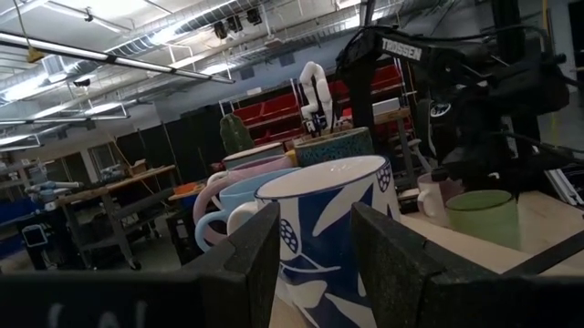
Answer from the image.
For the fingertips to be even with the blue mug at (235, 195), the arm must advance 13.2 cm.
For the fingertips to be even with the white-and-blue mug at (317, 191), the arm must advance 3.6 cm.
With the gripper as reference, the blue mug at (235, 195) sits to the left.
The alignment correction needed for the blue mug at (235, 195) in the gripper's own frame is 6.0 cm to the left and 5.4 cm down.
